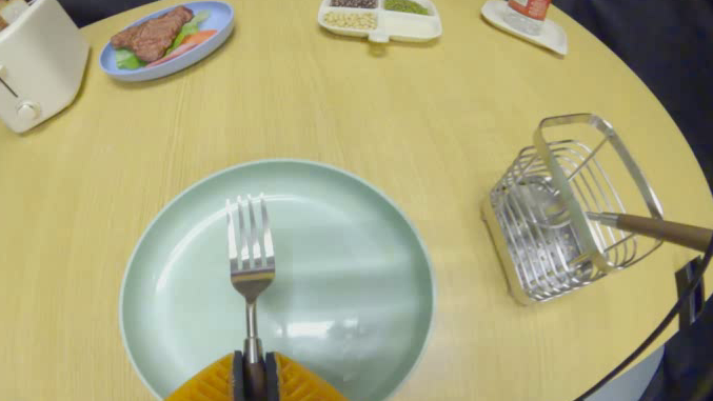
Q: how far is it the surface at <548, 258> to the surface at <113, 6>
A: roughly 94.9 cm
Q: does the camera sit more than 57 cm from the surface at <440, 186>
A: no
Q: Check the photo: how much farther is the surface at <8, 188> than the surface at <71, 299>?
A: roughly 5.5 cm
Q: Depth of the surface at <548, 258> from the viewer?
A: roughly 21.2 cm
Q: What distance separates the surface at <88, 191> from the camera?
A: roughly 24.9 cm
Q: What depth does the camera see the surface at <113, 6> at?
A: roughly 52.0 cm
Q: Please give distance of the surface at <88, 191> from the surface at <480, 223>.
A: roughly 34.9 cm
